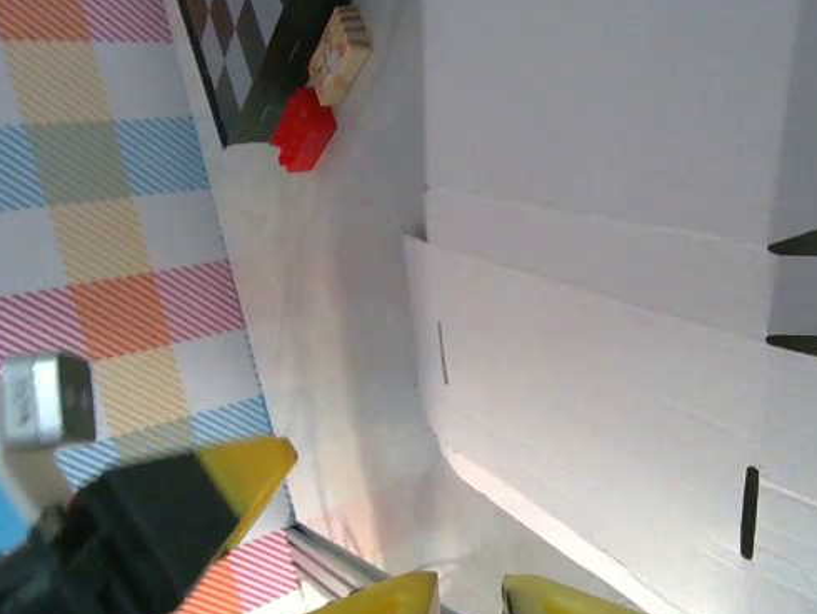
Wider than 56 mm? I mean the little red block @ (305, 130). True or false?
false

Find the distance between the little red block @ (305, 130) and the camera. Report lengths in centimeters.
That's 44.5 cm.

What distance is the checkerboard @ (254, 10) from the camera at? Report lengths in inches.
Maybe 16.2 in.

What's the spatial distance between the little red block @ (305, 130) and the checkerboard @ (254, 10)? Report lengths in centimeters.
7.8 cm or so.

